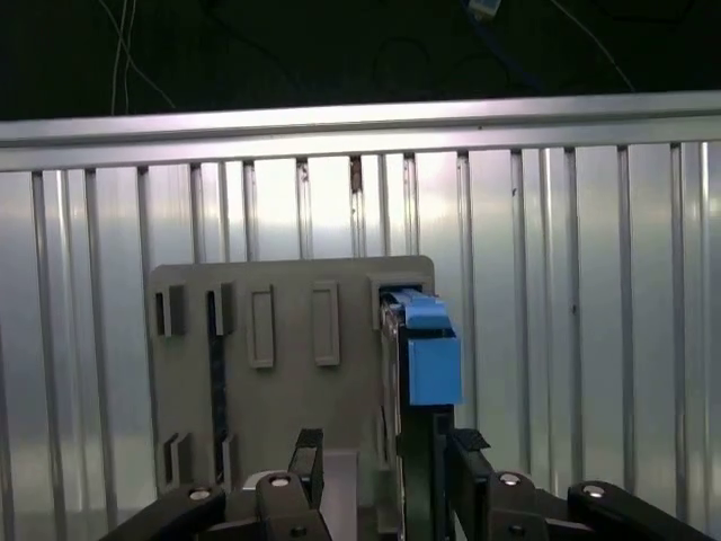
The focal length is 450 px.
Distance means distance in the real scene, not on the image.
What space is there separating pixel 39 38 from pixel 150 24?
0.922ft

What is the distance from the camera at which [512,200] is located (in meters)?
0.329

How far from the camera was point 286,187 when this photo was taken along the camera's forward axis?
330 millimetres

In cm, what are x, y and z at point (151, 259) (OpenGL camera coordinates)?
(-15.5, 1.2, -33.4)

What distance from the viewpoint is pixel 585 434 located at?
33.3 cm

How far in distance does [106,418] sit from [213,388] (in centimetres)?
10.4

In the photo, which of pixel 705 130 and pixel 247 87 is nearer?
pixel 705 130

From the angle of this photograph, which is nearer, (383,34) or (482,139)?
(482,139)

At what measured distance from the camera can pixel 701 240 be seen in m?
0.329

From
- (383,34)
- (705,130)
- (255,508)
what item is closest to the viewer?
(255,508)

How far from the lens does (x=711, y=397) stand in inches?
13.03

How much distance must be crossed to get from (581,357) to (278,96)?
982 millimetres

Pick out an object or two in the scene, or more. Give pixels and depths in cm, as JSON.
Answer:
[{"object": "disk", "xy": [424, 361], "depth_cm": 17.4}]

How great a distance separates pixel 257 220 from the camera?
331 millimetres

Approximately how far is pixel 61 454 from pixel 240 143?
0.273 m

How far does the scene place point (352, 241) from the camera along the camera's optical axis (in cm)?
33.1

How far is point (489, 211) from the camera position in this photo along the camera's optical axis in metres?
0.330

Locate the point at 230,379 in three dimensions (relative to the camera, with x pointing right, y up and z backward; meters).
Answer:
(-0.093, -0.076, -0.326)
